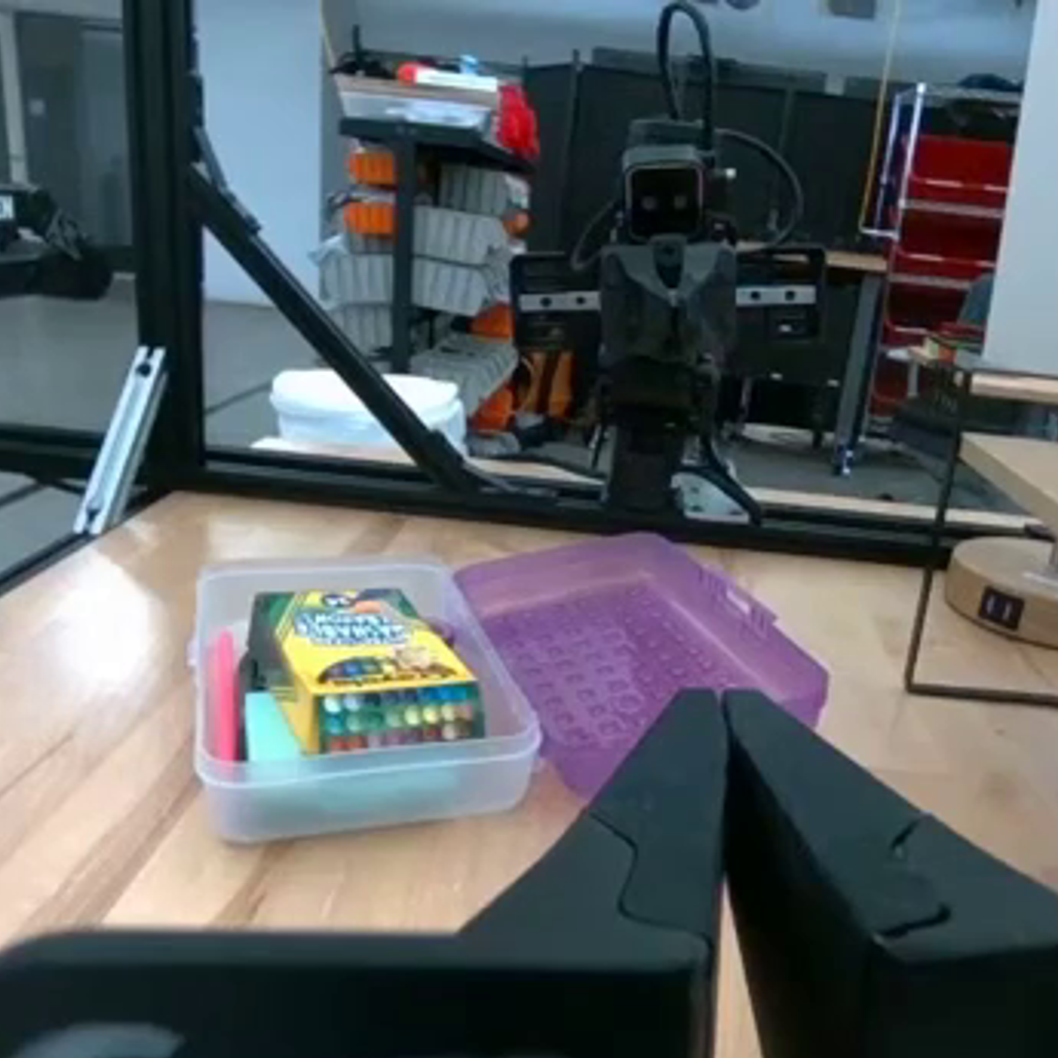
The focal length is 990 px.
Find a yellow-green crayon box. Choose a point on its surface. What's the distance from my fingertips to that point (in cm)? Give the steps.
Where the fingertips would meet: at (715, 725), depth ≈ 10.9 cm
Yellow-green crayon box: at (372, 685), depth ≈ 39.8 cm
Ahead = object depth − fingertip depth = 39.8 − 10.9 = 28.9 cm
Right of the fingertips ≈ -11.0 cm
Down from the fingertips ≈ 3.3 cm
Distance = √(ahead² + right² + down²) = √(28.9² + (-11.0)² + 3.3²) = 31.1 cm
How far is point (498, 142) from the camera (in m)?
2.618
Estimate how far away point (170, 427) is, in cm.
72.3
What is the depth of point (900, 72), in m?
4.093
